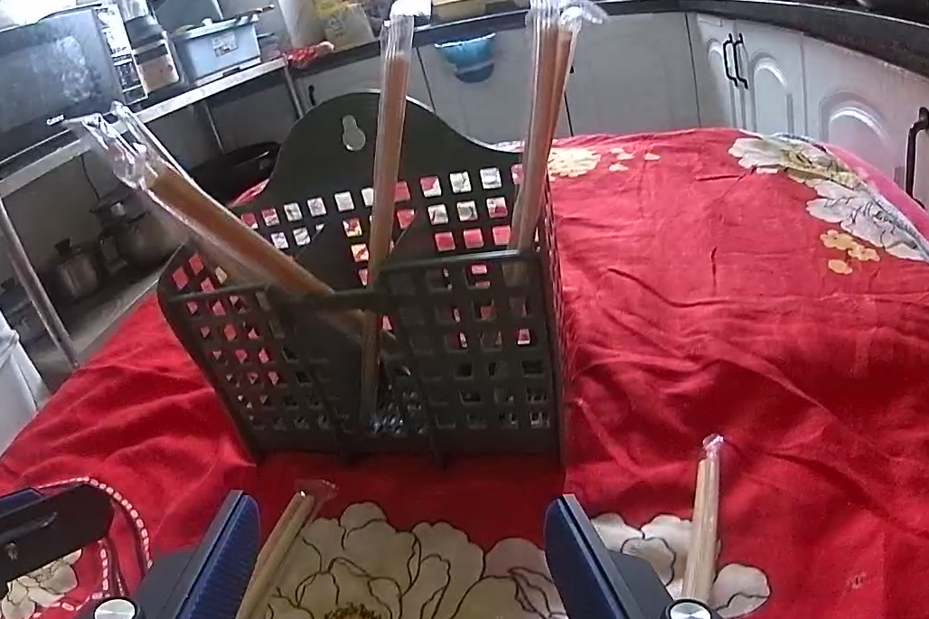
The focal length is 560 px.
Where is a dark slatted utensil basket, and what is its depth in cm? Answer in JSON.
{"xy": [469, 313], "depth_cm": 20.9}
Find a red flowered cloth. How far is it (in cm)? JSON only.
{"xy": [795, 313], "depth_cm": 24.8}
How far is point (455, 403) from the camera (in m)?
0.242
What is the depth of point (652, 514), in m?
0.203
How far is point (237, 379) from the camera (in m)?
0.270
